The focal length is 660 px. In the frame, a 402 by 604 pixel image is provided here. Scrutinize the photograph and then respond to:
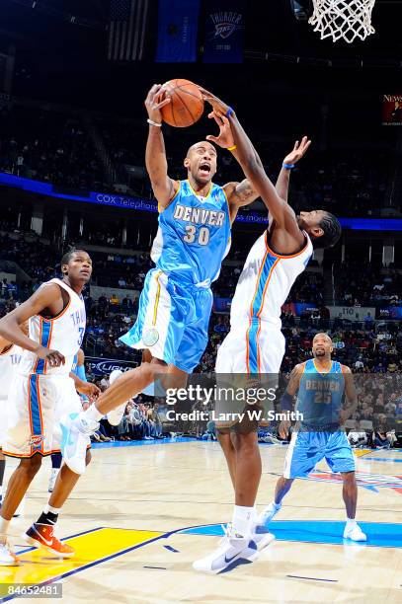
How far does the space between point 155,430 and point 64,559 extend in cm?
1308

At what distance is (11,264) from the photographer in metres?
24.8

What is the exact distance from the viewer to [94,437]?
1488 centimetres

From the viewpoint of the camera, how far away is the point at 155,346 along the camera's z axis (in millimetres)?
4020

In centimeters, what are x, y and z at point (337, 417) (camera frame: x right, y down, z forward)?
(127, 108, 619)

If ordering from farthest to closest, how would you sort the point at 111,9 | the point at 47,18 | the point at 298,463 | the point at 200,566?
the point at 47,18
the point at 111,9
the point at 298,463
the point at 200,566

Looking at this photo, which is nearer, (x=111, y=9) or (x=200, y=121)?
(x=111, y=9)

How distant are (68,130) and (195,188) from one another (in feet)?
91.0

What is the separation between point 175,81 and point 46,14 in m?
26.1

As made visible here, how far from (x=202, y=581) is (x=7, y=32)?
2984cm

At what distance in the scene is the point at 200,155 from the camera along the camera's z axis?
445 centimetres

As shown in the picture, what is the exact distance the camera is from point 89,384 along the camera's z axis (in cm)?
500

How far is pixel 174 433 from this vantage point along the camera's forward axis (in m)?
18.9

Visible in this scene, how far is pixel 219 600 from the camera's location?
11.7 ft

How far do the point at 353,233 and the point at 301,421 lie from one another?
81.8 ft

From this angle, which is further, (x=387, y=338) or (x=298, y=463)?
(x=387, y=338)

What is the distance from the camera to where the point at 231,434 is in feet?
13.3

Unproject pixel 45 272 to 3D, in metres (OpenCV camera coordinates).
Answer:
(-5.83, -1.10, 24.97)

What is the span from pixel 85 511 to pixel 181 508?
3.40ft

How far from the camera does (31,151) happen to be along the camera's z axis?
28453 mm

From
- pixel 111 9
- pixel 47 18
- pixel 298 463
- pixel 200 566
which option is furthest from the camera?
pixel 47 18

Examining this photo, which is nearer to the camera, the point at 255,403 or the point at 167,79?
the point at 255,403

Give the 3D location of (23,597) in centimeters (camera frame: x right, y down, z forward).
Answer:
(-90, 150, 337)
